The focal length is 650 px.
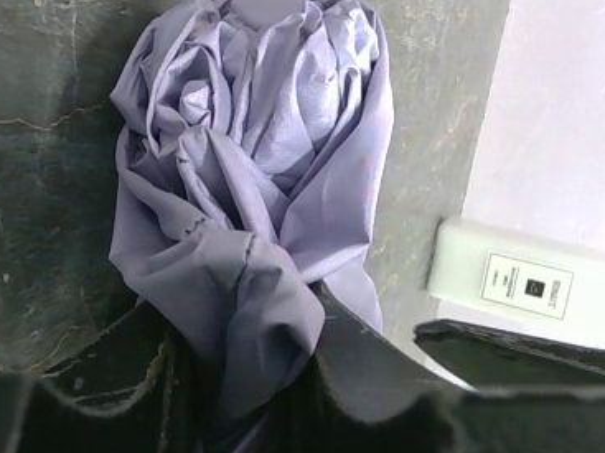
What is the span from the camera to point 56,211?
0.134m

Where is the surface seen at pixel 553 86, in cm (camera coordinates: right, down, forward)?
(29.2, -16.5, 76.8)

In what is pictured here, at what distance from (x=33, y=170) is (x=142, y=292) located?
40 mm

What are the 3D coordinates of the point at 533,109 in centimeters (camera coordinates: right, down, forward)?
(27.0, -13.9, 77.4)

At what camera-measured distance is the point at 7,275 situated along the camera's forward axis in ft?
0.412

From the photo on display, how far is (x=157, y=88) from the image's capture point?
0.391 feet

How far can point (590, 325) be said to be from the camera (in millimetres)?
589

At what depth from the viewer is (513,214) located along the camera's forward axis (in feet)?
2.570

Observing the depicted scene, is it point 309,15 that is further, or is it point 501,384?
point 309,15

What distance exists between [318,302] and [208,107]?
0.139 ft

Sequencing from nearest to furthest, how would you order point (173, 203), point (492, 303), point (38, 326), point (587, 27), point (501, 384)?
point (501, 384) < point (173, 203) < point (38, 326) < point (492, 303) < point (587, 27)

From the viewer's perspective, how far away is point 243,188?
11.4cm

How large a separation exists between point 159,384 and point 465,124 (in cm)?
61.1

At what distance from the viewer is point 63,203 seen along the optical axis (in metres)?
0.135

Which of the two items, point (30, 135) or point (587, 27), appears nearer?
point (30, 135)

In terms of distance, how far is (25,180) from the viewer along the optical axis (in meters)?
0.123

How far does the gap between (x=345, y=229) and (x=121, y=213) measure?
0.042m

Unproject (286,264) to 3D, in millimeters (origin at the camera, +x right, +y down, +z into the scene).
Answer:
(-3, 6, 106)

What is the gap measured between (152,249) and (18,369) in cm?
4.6

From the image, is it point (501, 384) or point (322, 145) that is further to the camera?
point (322, 145)

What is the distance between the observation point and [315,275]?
0.118 m

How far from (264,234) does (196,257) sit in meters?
0.017

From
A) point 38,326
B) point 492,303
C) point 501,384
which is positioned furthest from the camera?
point 492,303
